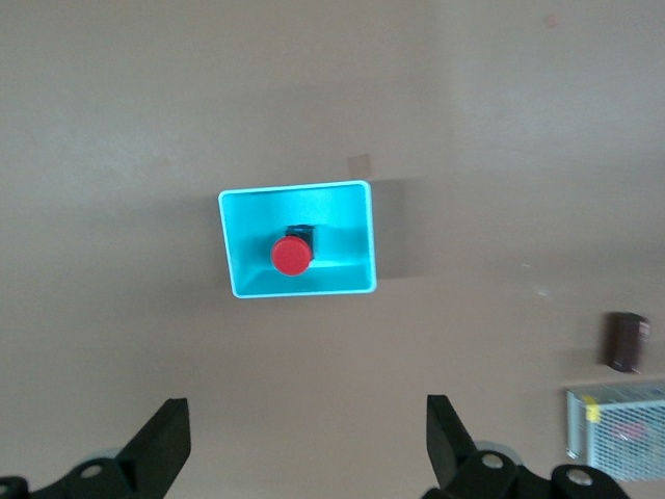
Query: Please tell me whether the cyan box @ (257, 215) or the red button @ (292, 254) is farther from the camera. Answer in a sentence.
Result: Between the cyan box @ (257, 215) and the red button @ (292, 254), the greater distance from the camera belongs to the cyan box.
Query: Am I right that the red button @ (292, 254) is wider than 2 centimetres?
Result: Yes.
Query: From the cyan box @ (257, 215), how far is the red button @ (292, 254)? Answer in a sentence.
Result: The segment joining the cyan box @ (257, 215) and the red button @ (292, 254) has a length of 10.1 centimetres.
